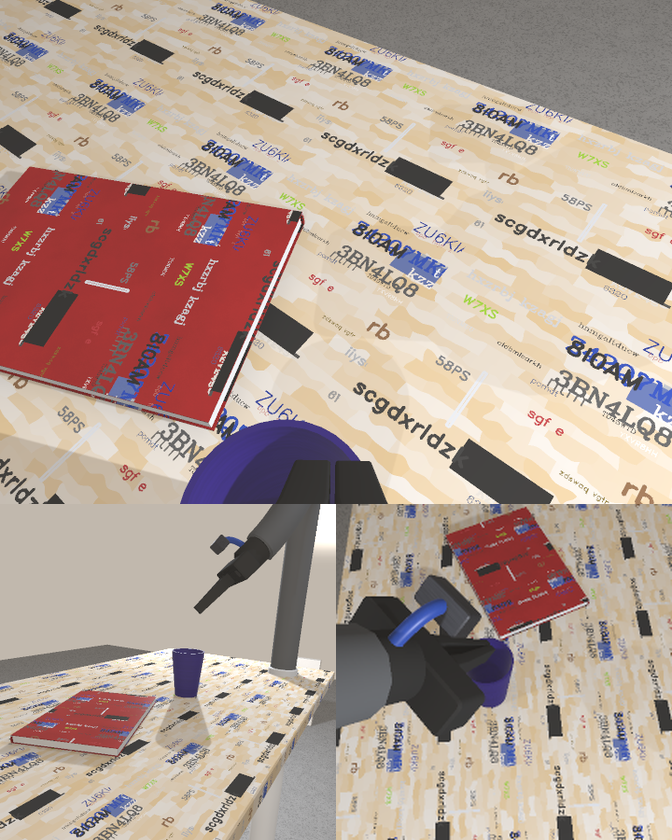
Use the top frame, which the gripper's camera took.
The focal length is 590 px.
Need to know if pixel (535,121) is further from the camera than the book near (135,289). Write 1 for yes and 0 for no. 1
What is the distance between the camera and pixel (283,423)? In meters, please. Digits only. 0.242
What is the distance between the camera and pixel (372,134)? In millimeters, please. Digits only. 508
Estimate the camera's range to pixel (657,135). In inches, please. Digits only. 66.3
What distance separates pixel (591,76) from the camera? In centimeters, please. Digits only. 188.1
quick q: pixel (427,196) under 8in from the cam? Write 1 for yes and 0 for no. 0
